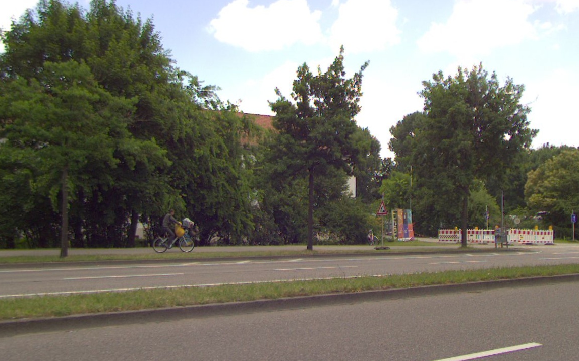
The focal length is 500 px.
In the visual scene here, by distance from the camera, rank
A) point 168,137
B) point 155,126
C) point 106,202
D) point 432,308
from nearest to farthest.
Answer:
point 432,308, point 106,202, point 155,126, point 168,137

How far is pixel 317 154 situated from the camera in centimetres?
2135

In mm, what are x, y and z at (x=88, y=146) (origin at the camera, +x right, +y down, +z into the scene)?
(-7313, -1166, 18321)

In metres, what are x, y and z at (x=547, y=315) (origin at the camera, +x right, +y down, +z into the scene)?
(3.73, 1.87, 6.96)

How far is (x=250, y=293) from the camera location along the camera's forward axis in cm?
737

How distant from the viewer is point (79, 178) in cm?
2274

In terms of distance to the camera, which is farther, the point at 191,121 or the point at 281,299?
the point at 191,121

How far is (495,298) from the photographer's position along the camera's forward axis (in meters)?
8.18

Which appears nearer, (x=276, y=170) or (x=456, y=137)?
(x=276, y=170)

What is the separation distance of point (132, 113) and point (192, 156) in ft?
13.0

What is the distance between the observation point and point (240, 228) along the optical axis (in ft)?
96.8

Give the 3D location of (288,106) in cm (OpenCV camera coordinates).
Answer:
(-4, -311, 2219)

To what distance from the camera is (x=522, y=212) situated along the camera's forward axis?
54.5 metres

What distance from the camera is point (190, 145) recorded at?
27018 millimetres

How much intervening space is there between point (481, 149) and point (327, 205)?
11205 mm

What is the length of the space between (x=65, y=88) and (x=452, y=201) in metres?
19.1

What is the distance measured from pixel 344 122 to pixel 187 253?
29.3 feet

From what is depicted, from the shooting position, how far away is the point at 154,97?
24.5 m

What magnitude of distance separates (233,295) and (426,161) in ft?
74.7

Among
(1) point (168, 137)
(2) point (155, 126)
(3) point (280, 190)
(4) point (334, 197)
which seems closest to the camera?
(2) point (155, 126)

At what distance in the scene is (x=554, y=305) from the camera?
764 centimetres

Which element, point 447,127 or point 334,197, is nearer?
point 447,127

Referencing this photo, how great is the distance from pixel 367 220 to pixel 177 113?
47.8 ft
